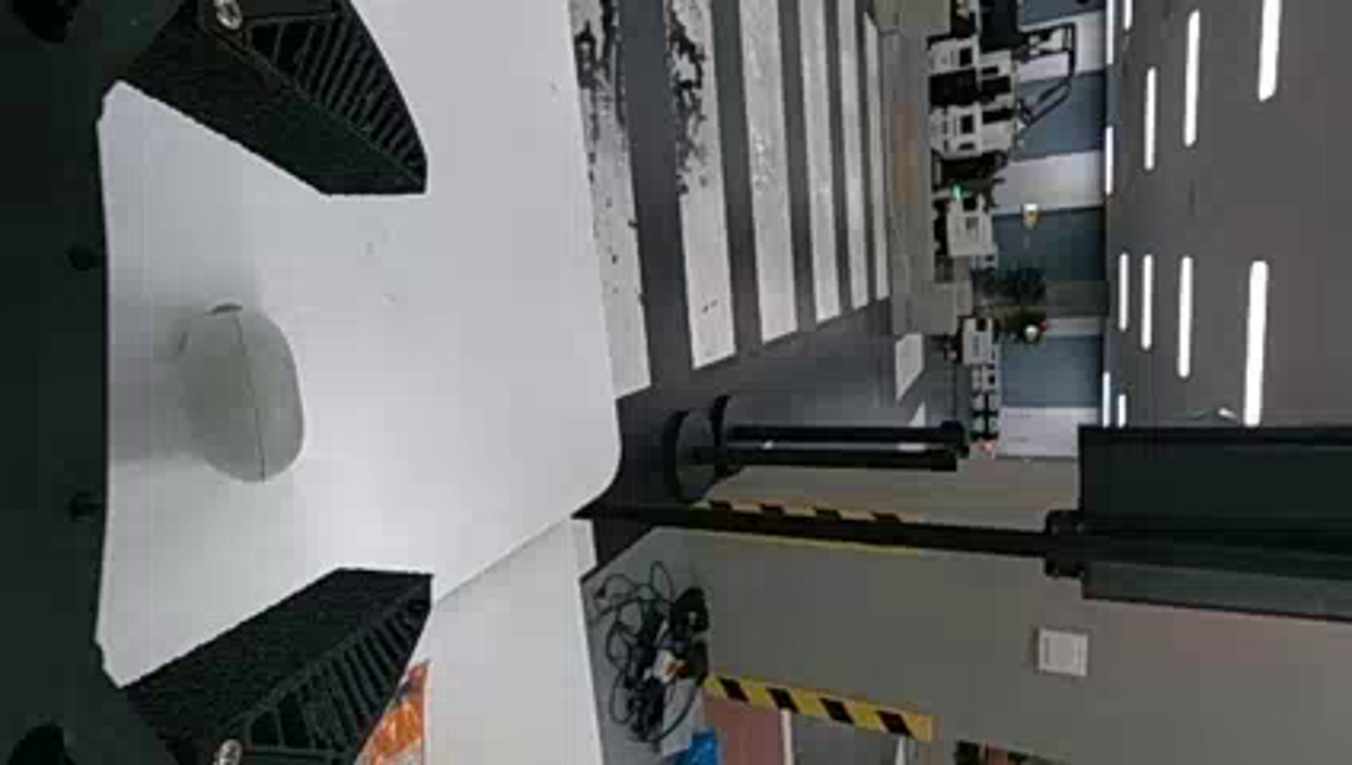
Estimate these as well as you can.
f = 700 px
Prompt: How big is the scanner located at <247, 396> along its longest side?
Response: 6.6cm

